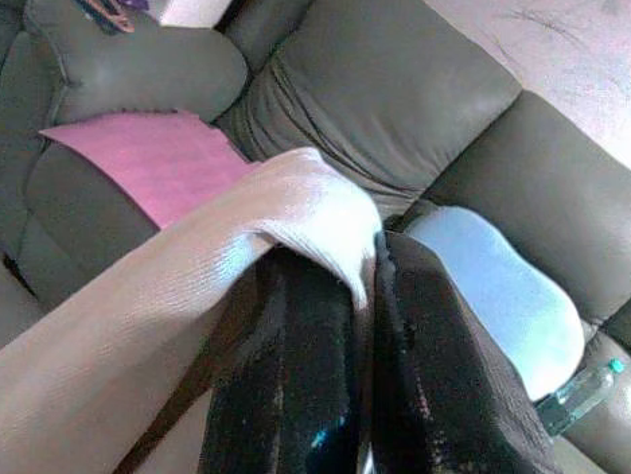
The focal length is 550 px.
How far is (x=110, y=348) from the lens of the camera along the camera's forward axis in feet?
0.27

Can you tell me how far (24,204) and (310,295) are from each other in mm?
998

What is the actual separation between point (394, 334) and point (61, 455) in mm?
56

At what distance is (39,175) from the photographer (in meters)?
0.88

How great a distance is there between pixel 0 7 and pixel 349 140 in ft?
2.38

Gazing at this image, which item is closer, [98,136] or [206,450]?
[206,450]

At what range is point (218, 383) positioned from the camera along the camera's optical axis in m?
0.06

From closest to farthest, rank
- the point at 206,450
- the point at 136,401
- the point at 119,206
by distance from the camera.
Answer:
the point at 206,450, the point at 136,401, the point at 119,206

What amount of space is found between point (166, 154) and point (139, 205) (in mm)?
159

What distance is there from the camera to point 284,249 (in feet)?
0.25

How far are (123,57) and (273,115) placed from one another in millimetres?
410

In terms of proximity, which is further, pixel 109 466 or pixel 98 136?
pixel 98 136

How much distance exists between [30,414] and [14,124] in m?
1.00

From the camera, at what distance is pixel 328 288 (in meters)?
0.07

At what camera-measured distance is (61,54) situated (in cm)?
86.2

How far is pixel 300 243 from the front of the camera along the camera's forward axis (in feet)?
0.24

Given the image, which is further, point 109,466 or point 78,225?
point 78,225

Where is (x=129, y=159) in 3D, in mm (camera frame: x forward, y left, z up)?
(871, 301, 125)

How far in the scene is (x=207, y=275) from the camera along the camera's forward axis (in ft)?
0.25

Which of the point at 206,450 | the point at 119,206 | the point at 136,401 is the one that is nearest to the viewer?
the point at 206,450

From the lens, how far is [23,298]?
3.355ft

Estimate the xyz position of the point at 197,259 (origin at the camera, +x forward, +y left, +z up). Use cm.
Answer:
(7.8, 1.7, -0.3)

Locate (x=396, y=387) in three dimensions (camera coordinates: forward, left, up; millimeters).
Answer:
(63, -9, -17)
